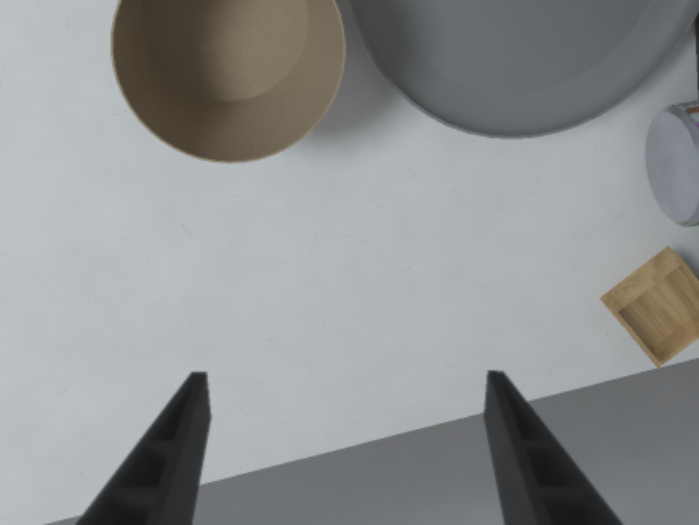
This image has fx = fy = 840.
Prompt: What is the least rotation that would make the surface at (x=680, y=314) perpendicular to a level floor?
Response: Approximately 89 deg

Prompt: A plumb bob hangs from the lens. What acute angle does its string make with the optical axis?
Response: Approximately 29 deg

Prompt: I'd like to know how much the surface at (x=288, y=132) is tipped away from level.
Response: Approximately 86 deg

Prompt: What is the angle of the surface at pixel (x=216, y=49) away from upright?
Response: Approximately 90 deg

